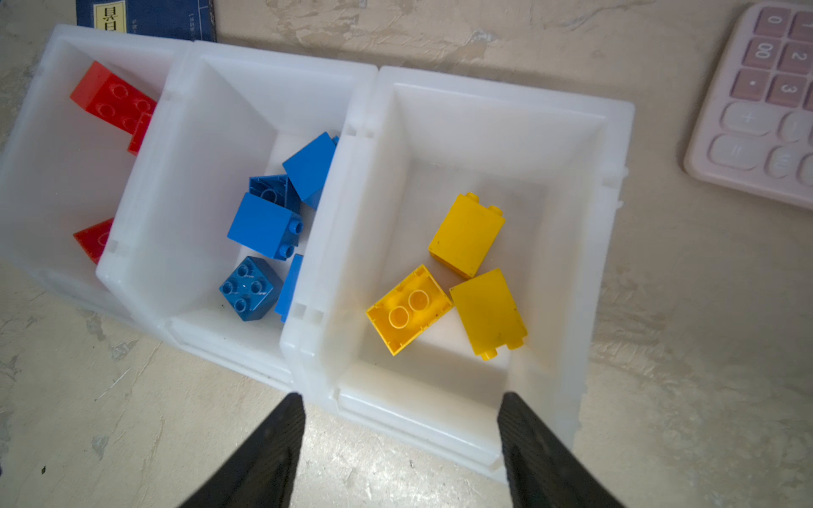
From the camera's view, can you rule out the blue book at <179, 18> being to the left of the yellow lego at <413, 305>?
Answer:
no
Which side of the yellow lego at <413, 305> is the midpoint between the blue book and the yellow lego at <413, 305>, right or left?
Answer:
left
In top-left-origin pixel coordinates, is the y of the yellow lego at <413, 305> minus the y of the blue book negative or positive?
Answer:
positive
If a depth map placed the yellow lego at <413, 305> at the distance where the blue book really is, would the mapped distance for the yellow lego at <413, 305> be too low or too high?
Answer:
too high
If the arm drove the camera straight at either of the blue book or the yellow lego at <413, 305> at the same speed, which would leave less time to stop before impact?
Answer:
the yellow lego
